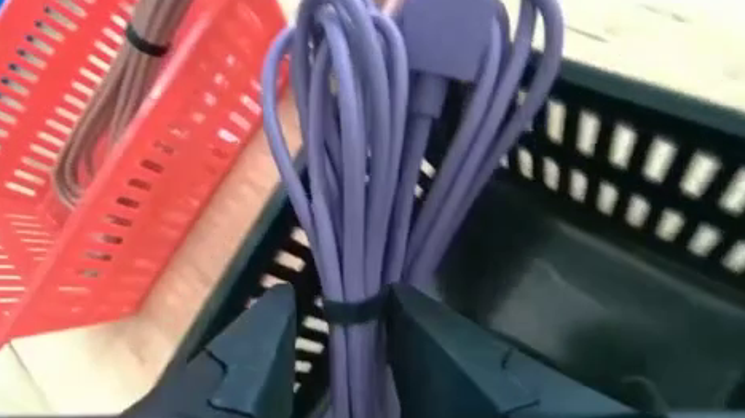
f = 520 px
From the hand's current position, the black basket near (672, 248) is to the right.
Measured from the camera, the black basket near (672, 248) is 12.1 cm away.
